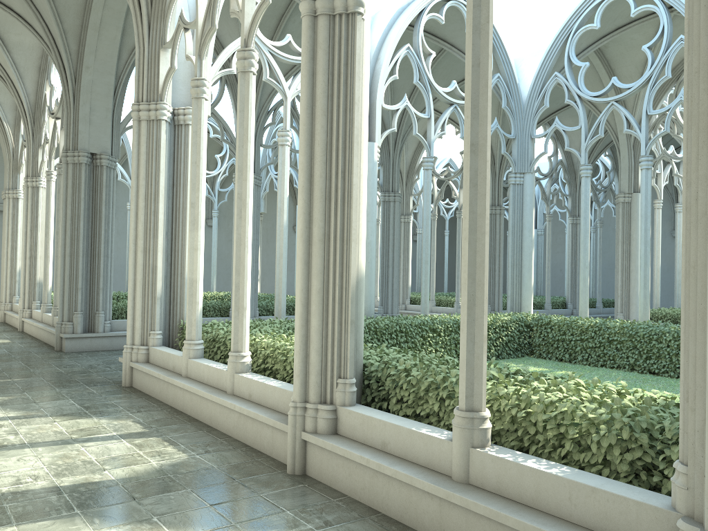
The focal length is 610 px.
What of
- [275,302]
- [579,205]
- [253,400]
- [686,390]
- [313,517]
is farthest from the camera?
[579,205]

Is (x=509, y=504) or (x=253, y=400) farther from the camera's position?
(x=253, y=400)

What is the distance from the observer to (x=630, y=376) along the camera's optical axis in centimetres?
1024

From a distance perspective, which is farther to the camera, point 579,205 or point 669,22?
point 579,205

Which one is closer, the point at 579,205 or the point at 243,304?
the point at 243,304

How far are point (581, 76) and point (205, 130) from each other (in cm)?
868

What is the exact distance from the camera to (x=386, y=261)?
17552mm

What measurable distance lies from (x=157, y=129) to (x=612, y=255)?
27.0 metres

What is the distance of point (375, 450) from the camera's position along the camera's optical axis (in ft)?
14.9

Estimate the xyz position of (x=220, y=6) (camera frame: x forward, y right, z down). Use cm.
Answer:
(953, -207, -403)

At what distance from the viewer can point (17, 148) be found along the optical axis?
1883 centimetres

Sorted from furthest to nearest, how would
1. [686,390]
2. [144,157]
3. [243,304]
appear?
1. [144,157]
2. [243,304]
3. [686,390]

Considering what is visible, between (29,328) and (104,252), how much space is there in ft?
14.7

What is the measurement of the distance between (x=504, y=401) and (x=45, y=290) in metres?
13.8

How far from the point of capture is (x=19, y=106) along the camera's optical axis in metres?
16.1

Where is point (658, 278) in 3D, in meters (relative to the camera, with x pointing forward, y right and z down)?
(17.77, 8.83, 0.37)

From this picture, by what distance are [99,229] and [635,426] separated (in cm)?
1163

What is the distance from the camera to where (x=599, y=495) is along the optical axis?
10.3 feet

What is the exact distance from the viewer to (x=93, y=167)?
1276 cm

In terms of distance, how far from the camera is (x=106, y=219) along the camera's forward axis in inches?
503

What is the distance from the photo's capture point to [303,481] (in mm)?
4881

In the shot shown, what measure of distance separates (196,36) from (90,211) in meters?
6.37

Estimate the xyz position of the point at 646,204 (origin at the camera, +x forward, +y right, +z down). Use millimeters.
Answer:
(11674, 5562, -1165)
